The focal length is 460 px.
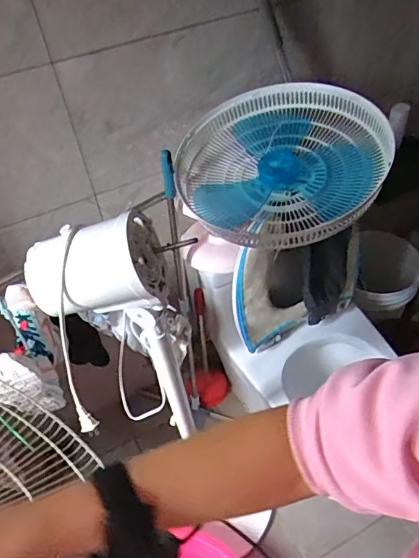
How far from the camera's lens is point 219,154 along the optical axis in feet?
3.560

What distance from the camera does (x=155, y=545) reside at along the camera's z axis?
353 mm

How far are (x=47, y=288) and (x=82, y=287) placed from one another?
0.058m

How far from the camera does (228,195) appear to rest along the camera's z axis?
1.015 metres

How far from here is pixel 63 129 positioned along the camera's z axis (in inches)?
38.29

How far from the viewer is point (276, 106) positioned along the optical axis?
1117 millimetres

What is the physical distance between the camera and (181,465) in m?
0.356

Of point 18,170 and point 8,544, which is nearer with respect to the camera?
point 8,544

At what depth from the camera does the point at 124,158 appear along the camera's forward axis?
3.593 ft

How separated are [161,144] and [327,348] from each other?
2.385 ft

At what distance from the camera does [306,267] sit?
49.09 inches

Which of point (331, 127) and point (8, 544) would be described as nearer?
point (8, 544)

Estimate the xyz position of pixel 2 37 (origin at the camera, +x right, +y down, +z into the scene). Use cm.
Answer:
(-36.0, -42.1, 82.4)

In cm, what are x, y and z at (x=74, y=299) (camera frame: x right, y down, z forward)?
(-18.4, 2.8, 63.7)

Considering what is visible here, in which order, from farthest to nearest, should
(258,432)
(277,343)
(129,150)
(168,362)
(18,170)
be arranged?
(277,343) > (129,150) > (18,170) > (168,362) > (258,432)

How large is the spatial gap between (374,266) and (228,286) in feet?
2.149

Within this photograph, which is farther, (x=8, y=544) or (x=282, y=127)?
(x=282, y=127)

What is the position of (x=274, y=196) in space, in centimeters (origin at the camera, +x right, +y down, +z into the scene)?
(13.8, -17.4, 98.8)

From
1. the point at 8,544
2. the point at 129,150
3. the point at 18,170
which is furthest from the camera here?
the point at 129,150

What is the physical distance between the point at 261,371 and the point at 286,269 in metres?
0.302

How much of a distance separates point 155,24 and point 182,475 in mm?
924

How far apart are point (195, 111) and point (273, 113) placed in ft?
0.634

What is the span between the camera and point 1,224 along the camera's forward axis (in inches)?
40.39
